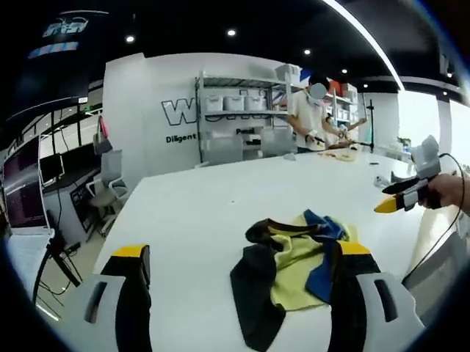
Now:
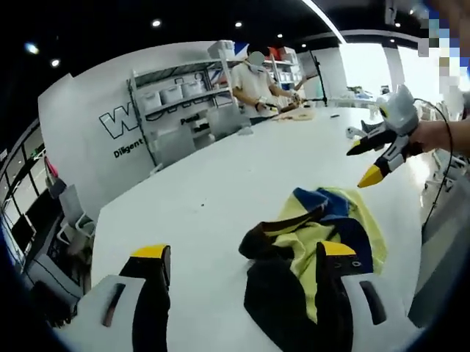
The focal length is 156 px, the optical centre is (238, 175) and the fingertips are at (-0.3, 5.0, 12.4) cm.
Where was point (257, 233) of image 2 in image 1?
[263, 225]
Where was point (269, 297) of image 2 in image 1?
[252, 271]
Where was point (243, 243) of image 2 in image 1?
[250, 230]
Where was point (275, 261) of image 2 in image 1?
[267, 247]
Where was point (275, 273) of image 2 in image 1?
[264, 255]
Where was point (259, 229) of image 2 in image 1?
[266, 223]
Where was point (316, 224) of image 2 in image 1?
[309, 237]
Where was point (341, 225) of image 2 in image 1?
[327, 243]
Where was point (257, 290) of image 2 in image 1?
[246, 264]
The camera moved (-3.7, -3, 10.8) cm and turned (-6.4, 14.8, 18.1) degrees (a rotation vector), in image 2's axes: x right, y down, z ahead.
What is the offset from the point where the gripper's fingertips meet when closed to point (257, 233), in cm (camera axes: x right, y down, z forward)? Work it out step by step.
Match in image 1: (263, 225)
Lens distortion: small
With the camera's turn undone = (263, 225) rotated by (6.4, -14.8, -18.1) degrees = (234, 202)
Shift in y = 202 − 233 = -31 px
Pixels from centre = 202 − 175 = 27 px
Depth = (focal length × move down − pixels from centre × move ahead) ÷ shift = (156 × (-3) − 27 × 10.8) ÷ (-31) = (-468 − 291.6) ÷ (-31) = -759.6 ÷ (-31) = 24.5 cm
Right of the camera ≈ 3.1 cm
Down from the camera ≈ 9.6 cm
Offset = (right, down, depth) − fingertips = (3.1, 9.6, 24.5) − (-0.3, 5.0, 12.4) = (3.4, 4.6, 12.1) cm
Between the fingers? no
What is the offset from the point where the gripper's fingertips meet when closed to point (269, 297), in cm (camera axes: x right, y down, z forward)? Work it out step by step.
Match in image 1: (252, 271)
Lens distortion: too large to triangulate
Estimated depth ≈ 17.4 cm
Right of the camera ≈ 4.6 cm
Down from the camera ≈ 17.9 cm
Offset = (right, down, depth) − fingertips = (4.6, 17.9, 17.4) − (-0.3, 5.0, 12.4) = (4.9, 12.9, 5.0) cm
Between the fingers? no
